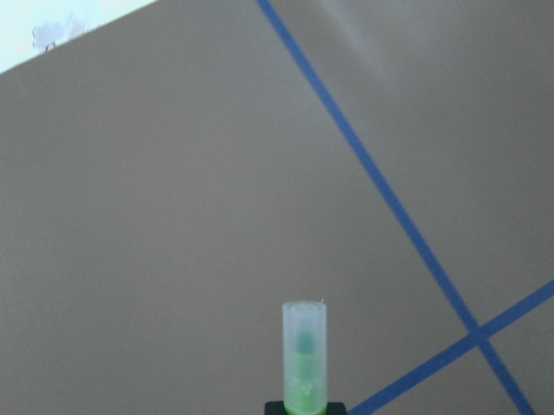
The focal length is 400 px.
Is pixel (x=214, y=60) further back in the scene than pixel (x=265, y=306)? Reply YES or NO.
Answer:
YES
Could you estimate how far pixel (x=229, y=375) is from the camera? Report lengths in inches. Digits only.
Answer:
12.0
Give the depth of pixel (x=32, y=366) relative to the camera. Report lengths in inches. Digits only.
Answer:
12.1
